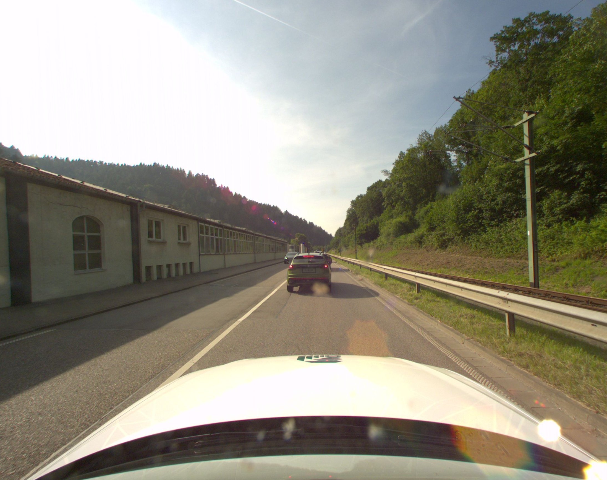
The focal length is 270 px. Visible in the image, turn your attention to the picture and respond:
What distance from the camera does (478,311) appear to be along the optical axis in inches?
215

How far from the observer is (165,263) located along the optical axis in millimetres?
16358

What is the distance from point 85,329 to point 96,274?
23.3ft

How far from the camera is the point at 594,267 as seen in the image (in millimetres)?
13179

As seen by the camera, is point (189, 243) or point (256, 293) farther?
point (189, 243)

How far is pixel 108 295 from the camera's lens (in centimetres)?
990

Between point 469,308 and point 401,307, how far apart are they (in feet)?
5.35

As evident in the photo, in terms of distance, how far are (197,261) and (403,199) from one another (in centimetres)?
6586

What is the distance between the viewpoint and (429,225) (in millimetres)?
36668

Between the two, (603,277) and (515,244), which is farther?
(515,244)

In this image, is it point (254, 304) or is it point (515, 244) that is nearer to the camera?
point (254, 304)

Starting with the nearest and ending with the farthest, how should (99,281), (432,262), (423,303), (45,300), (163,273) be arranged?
(423,303), (45,300), (99,281), (163,273), (432,262)

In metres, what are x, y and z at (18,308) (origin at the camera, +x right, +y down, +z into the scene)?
(-7.75, 1.87, 7.60)

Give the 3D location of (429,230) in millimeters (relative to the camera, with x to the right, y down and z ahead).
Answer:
(18113, -1269, 37452)

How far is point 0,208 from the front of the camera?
8204mm

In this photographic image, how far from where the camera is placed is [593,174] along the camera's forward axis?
18097 mm

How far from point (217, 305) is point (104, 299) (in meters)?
4.07

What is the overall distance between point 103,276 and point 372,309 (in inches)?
446

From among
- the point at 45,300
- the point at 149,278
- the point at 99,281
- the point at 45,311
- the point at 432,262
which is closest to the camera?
the point at 45,311

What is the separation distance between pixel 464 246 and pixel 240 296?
25.1 m

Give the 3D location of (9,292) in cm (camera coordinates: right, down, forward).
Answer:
(-858, 154, 819)

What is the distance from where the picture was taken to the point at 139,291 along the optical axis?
1082cm

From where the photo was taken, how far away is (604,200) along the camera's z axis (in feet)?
61.4
